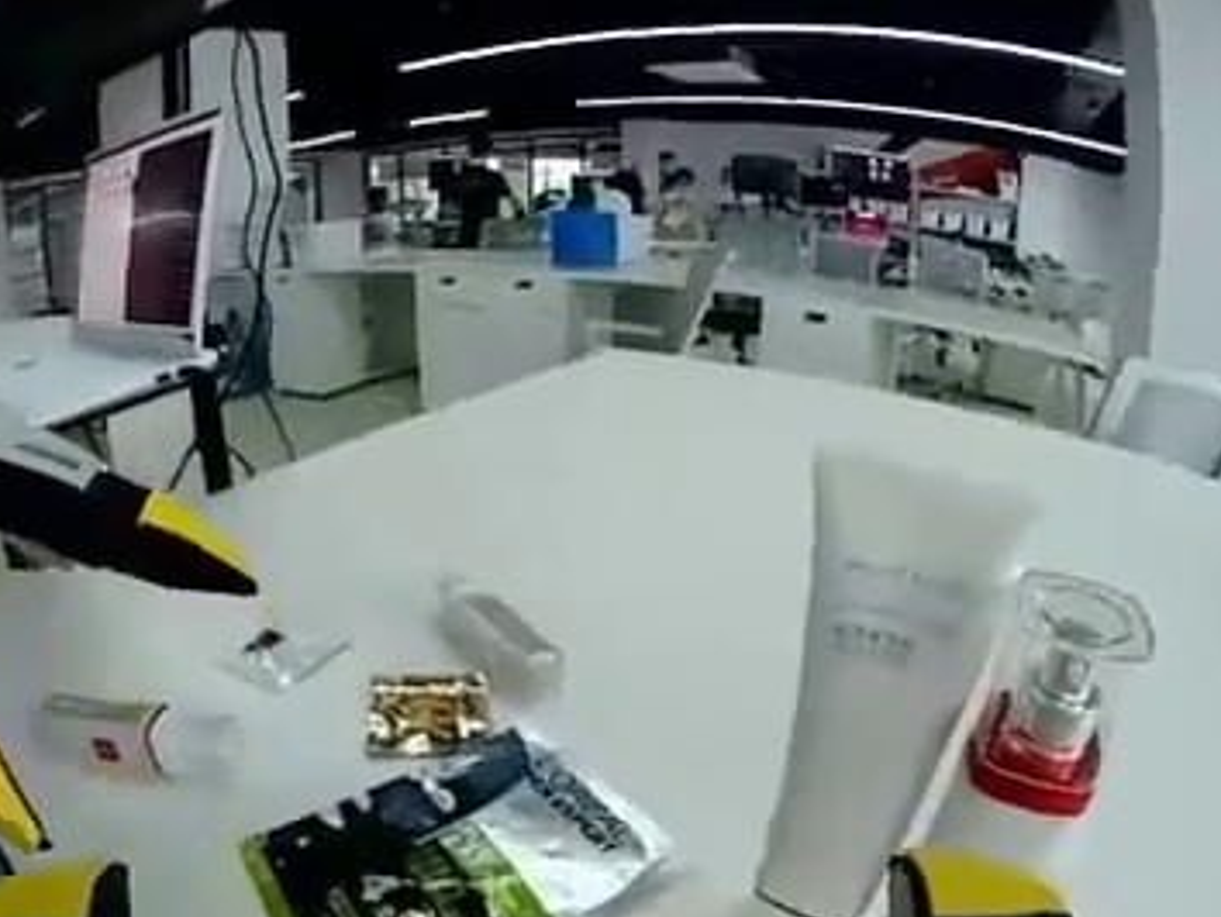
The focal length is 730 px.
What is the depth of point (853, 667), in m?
0.176
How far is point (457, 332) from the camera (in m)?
2.995
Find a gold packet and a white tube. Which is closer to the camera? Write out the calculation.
Gold packet: at (429, 718), depth ≈ 36.6 cm
White tube: at (867, 701), depth ≈ 17.5 cm
Depths: 17.5 < 36.6
Closer: white tube
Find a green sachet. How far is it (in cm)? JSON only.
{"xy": [453, 873], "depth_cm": 26.9}
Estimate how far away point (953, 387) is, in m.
3.752
